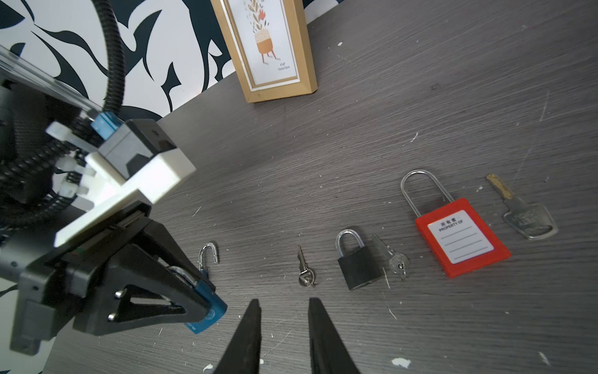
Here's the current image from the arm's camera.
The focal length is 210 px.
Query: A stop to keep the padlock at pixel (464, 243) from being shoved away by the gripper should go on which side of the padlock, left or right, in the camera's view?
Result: Right.
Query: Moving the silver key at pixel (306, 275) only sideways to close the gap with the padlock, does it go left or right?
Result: Right.
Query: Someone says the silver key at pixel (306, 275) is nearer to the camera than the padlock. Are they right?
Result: No.
